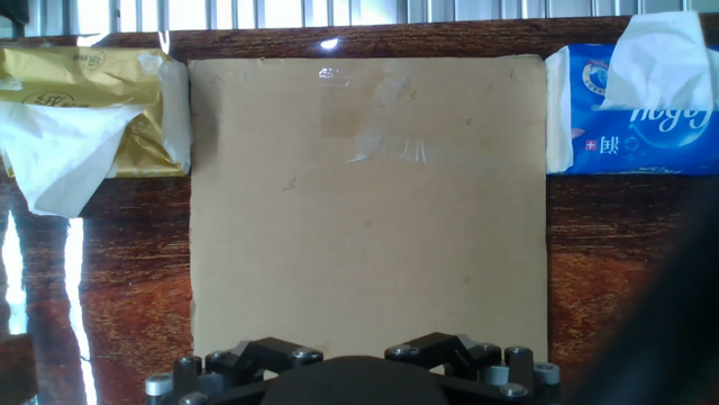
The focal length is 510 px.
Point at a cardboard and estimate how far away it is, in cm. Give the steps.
Position in the image: (365, 253)
Edge pixels: (191, 208), (544, 208)
Size in pixels = 544 − 191 = 353 px
Actual size ≈ 28.7 cm
Distance = focal length × actual size ÷ size in pixels = 510 × 28.7 ÷ 353 = 41.5 cm
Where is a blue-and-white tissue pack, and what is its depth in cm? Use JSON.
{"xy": [633, 116], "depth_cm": 37.1}
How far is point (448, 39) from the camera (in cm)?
41.7
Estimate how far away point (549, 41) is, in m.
0.417
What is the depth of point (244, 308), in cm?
41.0
